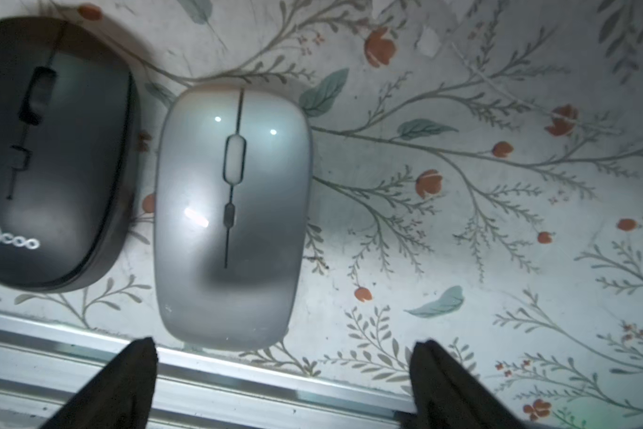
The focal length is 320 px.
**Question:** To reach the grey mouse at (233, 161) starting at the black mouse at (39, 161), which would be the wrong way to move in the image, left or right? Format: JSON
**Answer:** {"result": "left"}

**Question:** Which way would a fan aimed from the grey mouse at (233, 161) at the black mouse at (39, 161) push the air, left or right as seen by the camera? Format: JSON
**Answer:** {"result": "left"}

